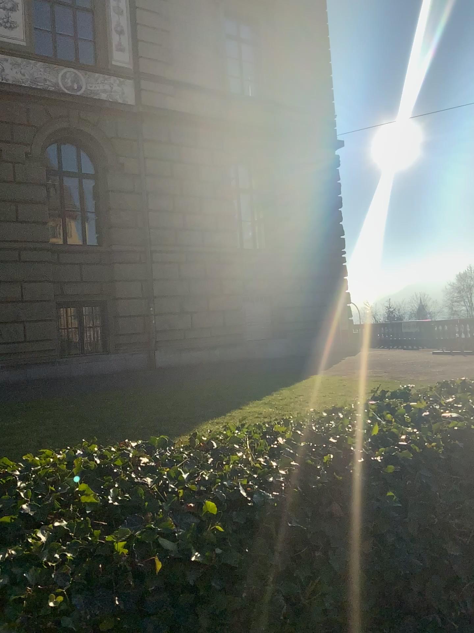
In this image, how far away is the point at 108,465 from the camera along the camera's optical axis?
62.9 inches

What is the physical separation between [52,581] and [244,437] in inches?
35.1

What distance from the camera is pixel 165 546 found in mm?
1227

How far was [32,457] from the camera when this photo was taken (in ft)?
5.35

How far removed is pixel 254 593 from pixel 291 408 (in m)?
1.29

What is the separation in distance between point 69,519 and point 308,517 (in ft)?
2.12

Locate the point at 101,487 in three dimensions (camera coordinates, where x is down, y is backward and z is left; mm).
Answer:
(493, -1455, 375)

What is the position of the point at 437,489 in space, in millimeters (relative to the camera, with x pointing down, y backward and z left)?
(585, -1703, -654)

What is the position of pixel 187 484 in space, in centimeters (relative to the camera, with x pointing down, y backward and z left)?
(50, -149, 14)

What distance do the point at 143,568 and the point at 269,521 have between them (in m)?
0.38

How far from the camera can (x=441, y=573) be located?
1535 mm

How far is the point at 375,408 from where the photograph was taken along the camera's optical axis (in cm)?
229

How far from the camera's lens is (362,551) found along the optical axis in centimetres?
144

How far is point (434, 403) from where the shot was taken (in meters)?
2.30

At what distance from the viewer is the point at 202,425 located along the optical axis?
2.13 m

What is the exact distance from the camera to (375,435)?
1.88 metres
